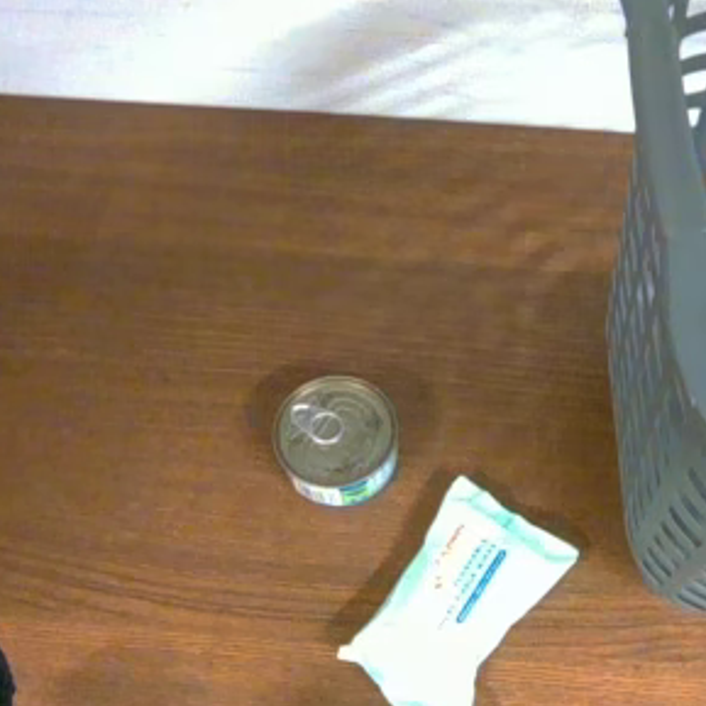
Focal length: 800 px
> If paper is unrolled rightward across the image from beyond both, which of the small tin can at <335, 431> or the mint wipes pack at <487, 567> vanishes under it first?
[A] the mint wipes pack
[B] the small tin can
B
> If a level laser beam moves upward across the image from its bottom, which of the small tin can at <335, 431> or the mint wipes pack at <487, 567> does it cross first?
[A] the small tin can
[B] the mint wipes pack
B
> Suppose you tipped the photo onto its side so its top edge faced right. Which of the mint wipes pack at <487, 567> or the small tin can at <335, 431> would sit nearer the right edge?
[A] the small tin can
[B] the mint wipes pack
A
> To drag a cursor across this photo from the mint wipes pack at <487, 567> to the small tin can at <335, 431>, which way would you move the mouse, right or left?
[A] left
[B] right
A
